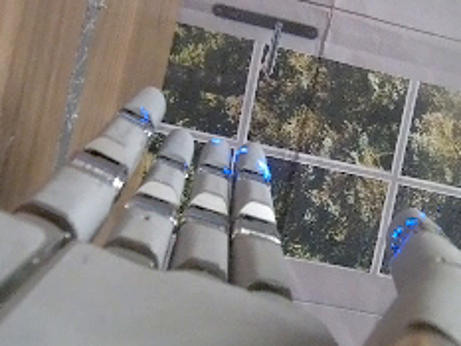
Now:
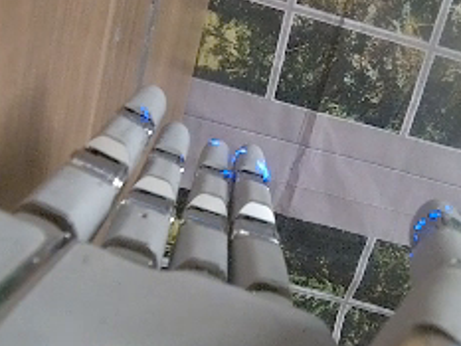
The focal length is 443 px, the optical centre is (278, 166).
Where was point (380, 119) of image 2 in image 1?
[348, 257]
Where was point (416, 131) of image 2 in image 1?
[388, 267]
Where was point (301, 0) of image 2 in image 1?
[252, 137]
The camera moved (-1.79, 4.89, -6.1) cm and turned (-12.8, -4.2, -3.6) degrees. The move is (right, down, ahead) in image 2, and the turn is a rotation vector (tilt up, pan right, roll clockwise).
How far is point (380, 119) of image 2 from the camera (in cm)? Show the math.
Match in image 1: (348, 257)
Lens distortion: small, but non-square pixels can throw off triangulation
Depth by eye ≈ 62.0 cm
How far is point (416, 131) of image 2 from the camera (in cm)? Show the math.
Match in image 1: (388, 267)
Lens distortion: small, but non-square pixels can throw off triangulation
Depth by eye ≈ 62.6 cm
